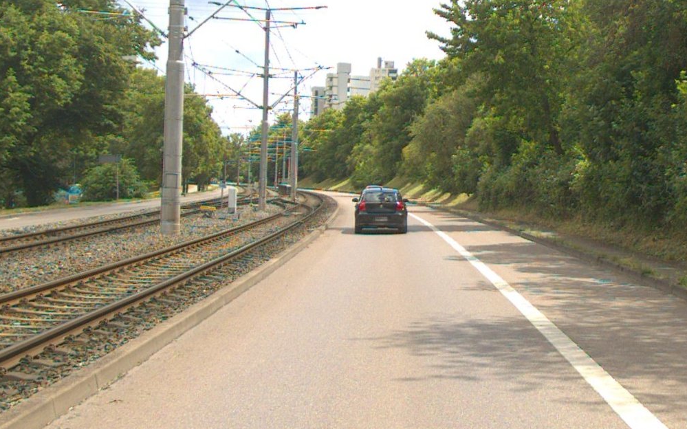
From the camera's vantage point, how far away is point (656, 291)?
54.8 feet

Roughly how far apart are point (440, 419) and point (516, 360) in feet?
8.84

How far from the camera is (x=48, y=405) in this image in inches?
287

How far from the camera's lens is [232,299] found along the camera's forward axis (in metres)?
14.7

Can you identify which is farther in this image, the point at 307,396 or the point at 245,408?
the point at 307,396

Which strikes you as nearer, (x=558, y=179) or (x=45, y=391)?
(x=45, y=391)

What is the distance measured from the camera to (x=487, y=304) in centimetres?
1465

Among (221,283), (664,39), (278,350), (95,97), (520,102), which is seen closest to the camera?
(278,350)

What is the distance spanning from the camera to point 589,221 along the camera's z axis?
3388 centimetres

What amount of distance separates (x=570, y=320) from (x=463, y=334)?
1933mm

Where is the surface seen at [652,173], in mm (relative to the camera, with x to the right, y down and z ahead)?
(7185, -902, 25313)

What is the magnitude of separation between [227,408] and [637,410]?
2.87 m

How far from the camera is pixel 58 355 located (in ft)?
35.1

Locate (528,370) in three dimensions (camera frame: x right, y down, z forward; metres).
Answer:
(1.60, 1.28, 9.52)

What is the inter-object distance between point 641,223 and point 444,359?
17337 millimetres

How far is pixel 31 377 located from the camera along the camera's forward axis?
31.3 ft

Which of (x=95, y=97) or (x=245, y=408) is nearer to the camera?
(x=245, y=408)

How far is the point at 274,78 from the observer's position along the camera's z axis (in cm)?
6264

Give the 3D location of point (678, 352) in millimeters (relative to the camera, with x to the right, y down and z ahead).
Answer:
(3210, 1264, 10450)

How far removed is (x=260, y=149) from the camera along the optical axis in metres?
62.1

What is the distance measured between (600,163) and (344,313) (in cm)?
1743

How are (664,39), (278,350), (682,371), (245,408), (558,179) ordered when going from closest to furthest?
(245,408), (682,371), (278,350), (664,39), (558,179)

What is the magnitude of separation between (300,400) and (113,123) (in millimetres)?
55504
